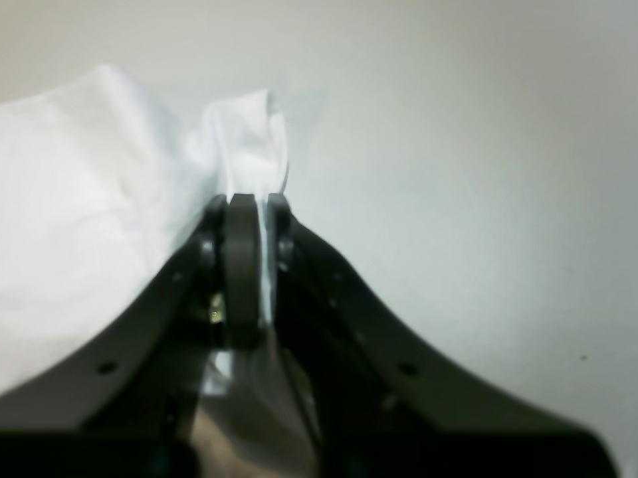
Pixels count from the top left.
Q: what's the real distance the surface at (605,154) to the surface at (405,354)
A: Between the surface at (605,154) and the surface at (405,354), the distance is 13.2 cm.
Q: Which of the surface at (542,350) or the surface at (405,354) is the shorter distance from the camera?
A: Of the surface at (542,350) and the surface at (405,354), the camera is closer to the surface at (405,354).
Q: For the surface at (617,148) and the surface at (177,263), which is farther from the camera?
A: Looking at the surface at (617,148) and the surface at (177,263), the one further back is the surface at (617,148).
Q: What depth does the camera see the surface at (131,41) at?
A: The surface at (131,41) appears at a camera distance of 14.2 cm.
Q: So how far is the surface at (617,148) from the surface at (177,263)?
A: Measured point to point, the surface at (617,148) and the surface at (177,263) are 16.0 cm apart.
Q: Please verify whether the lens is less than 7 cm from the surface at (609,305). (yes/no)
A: no
